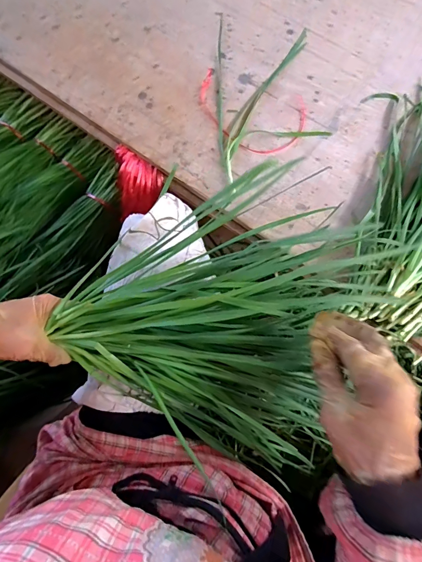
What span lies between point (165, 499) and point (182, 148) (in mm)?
456

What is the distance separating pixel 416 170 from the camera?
0.473 metres

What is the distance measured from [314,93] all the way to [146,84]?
10.47 inches

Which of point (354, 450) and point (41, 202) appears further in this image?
point (41, 202)

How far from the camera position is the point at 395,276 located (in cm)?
37.5

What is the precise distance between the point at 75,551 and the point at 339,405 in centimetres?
20.6

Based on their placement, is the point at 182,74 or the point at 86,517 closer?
the point at 86,517

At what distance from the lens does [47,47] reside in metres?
0.557

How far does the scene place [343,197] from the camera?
479 mm

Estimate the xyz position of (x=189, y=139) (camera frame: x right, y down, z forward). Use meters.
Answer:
(-0.033, -0.213, 0.500)

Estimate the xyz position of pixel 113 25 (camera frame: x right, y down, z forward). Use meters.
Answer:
(-0.165, -0.432, 0.559)

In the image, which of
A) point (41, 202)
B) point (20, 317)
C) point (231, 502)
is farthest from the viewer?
point (41, 202)

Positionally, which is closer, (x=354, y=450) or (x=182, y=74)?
(x=354, y=450)

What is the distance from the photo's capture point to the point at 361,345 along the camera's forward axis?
0.259m

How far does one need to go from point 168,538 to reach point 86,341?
0.185m

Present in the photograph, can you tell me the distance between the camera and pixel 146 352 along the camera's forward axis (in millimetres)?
339

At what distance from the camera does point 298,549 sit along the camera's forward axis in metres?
0.398

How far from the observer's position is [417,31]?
56.1cm

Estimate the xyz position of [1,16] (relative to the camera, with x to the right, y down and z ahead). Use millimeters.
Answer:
(-362, -458, 573)

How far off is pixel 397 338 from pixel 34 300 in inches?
16.17

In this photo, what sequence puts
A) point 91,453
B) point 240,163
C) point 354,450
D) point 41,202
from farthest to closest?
1. point 41,202
2. point 240,163
3. point 91,453
4. point 354,450

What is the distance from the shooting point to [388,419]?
225 millimetres

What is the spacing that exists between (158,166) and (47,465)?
431 mm
